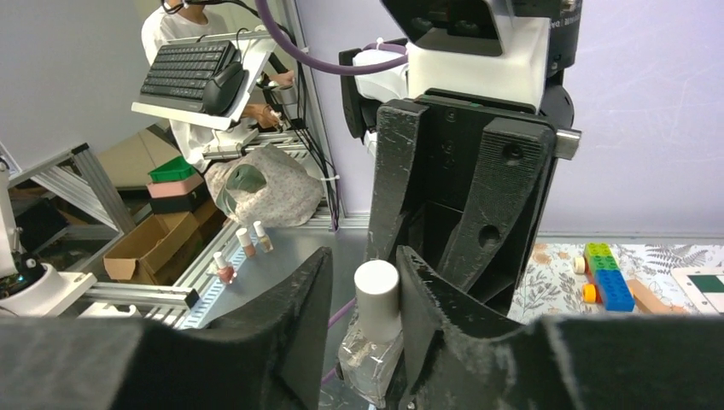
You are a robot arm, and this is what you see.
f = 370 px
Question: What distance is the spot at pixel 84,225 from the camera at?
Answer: about 228.7cm

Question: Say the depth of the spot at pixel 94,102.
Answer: about 193.6cm

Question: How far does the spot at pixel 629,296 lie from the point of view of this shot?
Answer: about 49.9cm

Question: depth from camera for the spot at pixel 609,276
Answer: about 53.3cm

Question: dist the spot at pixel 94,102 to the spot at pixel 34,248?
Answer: about 97.6cm

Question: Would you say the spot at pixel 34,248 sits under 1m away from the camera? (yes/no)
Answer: no

